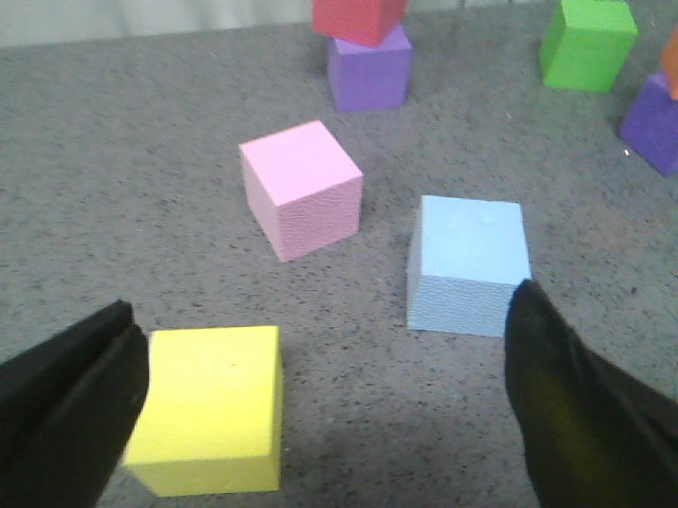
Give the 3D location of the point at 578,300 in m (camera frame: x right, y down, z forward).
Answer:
(0.156, 0.045, 0.341)

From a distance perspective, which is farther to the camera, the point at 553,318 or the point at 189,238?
the point at 189,238

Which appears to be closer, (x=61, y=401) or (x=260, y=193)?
(x=61, y=401)

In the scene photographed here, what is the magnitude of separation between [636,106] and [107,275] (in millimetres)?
419

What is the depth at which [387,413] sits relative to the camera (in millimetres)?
292

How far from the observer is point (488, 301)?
0.29 metres

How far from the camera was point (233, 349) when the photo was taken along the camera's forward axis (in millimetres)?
247

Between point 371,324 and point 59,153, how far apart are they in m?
0.29

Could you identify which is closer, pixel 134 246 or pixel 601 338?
pixel 601 338

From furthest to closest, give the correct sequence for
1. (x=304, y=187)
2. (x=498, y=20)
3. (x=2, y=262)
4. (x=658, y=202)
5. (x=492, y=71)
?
(x=498, y=20)
(x=492, y=71)
(x=658, y=202)
(x=2, y=262)
(x=304, y=187)

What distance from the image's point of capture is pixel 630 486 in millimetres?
68

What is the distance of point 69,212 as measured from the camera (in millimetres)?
382

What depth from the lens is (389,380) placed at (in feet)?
1.00

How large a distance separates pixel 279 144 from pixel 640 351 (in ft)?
0.85

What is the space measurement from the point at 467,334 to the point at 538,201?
13.4cm

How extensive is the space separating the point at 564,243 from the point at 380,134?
0.558 feet

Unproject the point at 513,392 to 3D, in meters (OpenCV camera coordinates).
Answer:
(0.033, 0.031, 0.100)

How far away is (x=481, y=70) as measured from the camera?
1.666ft

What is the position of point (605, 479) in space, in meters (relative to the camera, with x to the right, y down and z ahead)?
(0.037, 0.035, 0.073)

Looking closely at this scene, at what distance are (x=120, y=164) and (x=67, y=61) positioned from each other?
0.551ft

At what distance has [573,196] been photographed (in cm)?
40.1

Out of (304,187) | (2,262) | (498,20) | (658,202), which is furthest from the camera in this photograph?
(498,20)

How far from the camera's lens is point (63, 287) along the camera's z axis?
0.34 metres
